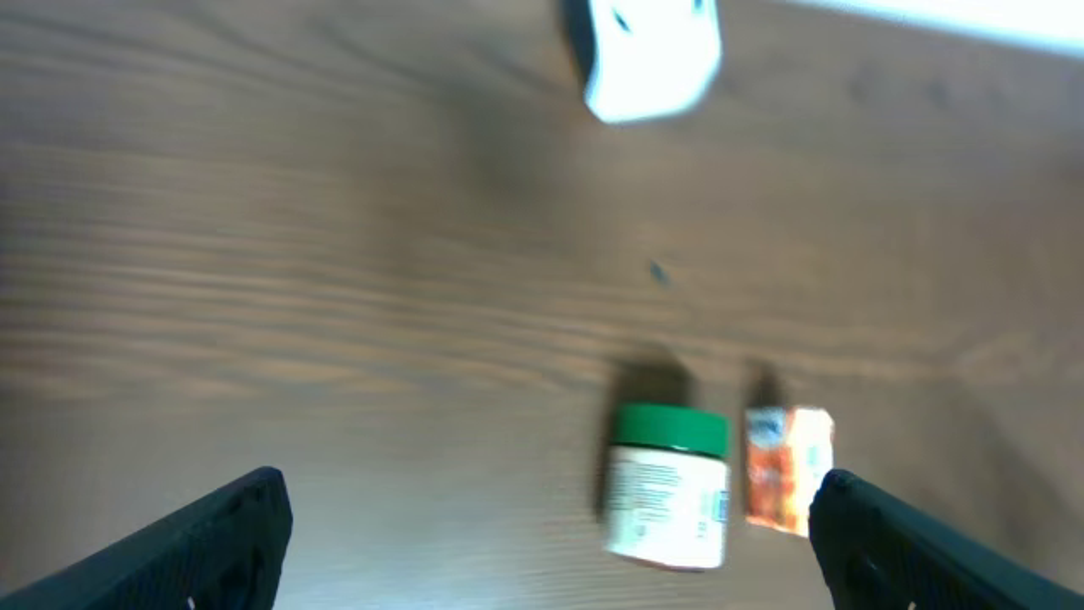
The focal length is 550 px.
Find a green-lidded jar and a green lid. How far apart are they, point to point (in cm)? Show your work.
Green-lidded jar: at (668, 493), depth ~ 29.1 cm
Green lid: at (664, 426), depth ~ 30.4 cm
Difference in the image plane ~ 3.3 cm
Depth difference = 30.4 - 29.1 = 1.3 cm
Straight-line distance = sqrt(difference in the image plane**2 + depth difference**2) = sqrt(3.3**2 + 1.3**2) = 3.5 cm
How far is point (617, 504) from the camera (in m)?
0.308
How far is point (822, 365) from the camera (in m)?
0.405
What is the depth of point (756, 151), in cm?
43.4
